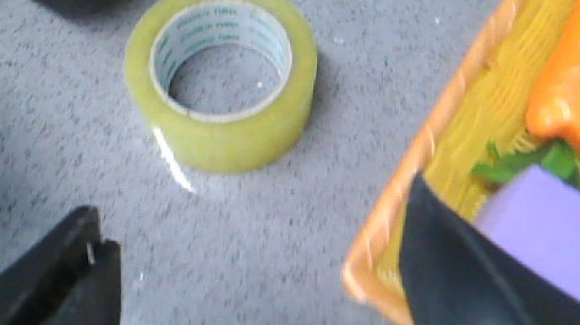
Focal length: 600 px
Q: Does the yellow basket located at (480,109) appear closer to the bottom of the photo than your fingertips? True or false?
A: False.
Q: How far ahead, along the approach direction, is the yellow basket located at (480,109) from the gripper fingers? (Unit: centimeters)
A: Approximately 20.0 cm.
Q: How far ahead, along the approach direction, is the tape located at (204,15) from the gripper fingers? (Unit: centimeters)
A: Approximately 26.2 cm.
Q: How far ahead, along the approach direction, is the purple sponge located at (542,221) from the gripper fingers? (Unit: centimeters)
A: Approximately 13.1 cm.
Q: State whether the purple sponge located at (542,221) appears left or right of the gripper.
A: Pretty sure it's right.
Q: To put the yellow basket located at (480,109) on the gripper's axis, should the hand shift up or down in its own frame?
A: You'd move down.
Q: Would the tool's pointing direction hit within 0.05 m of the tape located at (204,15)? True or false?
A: True
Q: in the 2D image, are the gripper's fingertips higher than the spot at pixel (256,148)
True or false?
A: False.
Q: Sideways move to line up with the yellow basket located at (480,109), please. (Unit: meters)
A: About 0.122 m to the right.
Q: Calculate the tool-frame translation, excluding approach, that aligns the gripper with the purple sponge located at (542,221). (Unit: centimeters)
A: Move the gripper 12.7 cm to the right and 8.1 cm down.
